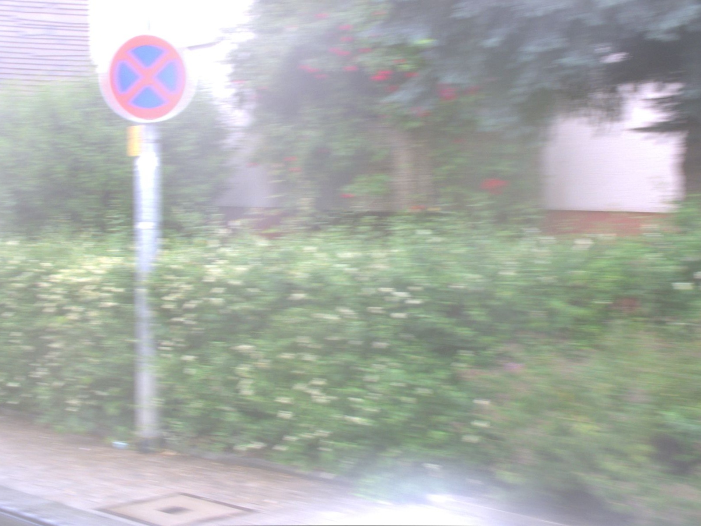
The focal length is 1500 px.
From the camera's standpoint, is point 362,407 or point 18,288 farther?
point 18,288

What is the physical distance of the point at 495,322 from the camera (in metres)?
7.57

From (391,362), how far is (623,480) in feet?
5.52

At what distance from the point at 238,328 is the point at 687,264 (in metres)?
3.19

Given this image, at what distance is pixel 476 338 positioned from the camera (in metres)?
7.58

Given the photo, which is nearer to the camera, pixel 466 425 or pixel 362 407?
pixel 466 425

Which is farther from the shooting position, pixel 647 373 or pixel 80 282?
pixel 80 282

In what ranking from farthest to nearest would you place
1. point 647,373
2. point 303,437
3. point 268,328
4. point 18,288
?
point 18,288 > point 268,328 > point 303,437 > point 647,373

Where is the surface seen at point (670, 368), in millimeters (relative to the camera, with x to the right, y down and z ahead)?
(1464, 481, 6892)

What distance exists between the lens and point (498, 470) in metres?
7.75

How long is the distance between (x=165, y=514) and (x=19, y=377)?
3964 millimetres

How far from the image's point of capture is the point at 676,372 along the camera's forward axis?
22.4 feet

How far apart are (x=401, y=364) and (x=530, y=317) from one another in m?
0.84

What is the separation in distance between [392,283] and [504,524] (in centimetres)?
142

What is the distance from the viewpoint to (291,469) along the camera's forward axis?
30.0 feet

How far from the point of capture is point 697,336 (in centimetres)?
734

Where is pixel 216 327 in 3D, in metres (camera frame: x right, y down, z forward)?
(-0.86, 0.41, 9.65)

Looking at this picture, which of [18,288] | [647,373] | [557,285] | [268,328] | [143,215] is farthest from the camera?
[143,215]

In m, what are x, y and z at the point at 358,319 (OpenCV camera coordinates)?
(0.04, 0.31, 8.22)

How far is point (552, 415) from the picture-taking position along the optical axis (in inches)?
278

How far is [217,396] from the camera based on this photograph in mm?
9523

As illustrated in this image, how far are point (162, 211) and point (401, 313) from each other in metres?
11.3

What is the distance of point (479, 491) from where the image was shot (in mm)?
7838
